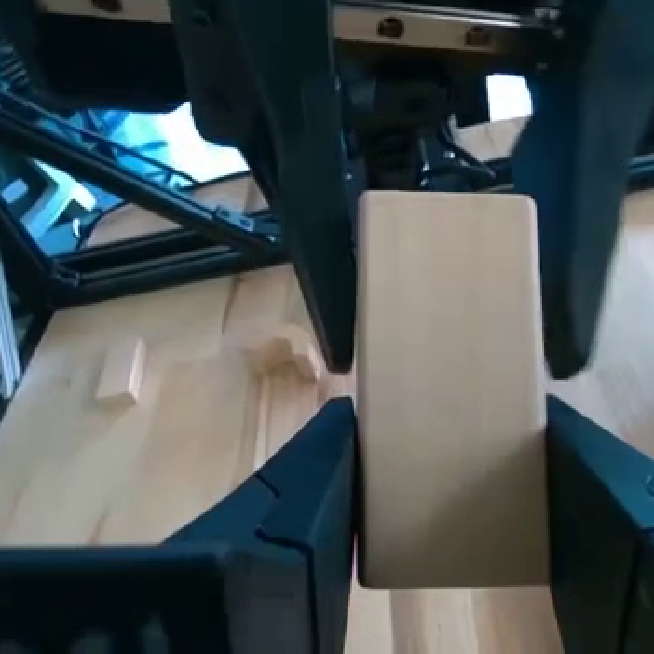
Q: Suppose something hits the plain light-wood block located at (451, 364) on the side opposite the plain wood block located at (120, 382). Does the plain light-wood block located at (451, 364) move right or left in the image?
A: left
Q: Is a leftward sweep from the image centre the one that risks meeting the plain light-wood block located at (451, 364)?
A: no
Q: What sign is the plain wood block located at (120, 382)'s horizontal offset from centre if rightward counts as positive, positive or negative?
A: negative
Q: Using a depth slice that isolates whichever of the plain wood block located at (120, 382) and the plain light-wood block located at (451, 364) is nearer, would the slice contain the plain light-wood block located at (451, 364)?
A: yes
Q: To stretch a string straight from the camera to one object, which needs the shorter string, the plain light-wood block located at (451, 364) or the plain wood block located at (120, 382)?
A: the plain light-wood block
